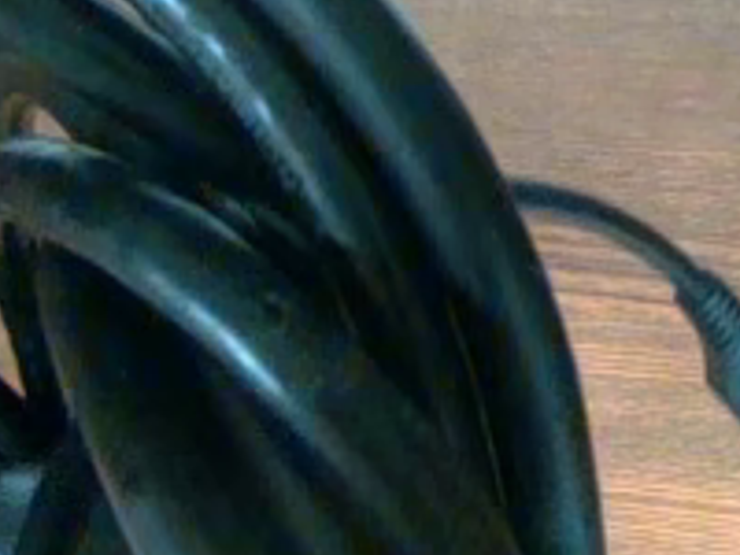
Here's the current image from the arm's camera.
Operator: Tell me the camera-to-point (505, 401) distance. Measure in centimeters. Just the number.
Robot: 7.9
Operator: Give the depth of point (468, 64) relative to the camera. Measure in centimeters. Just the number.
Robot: 50.6
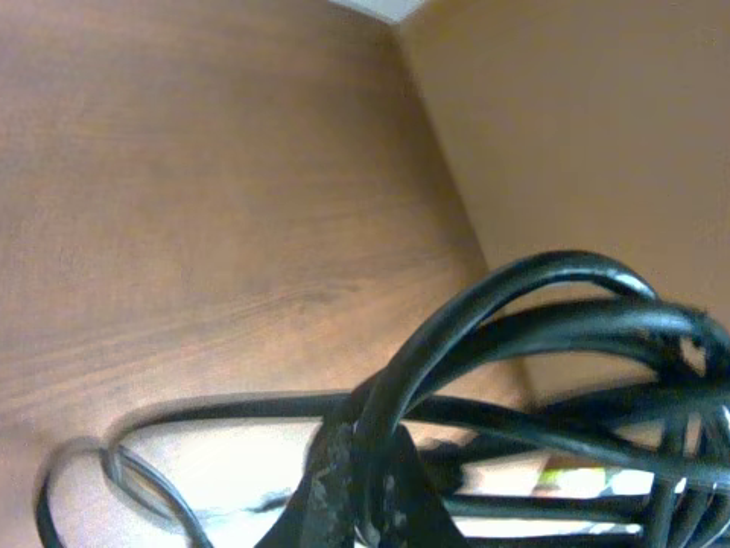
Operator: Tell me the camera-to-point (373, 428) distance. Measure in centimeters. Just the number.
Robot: 8.4
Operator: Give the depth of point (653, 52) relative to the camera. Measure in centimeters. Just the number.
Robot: 67.6
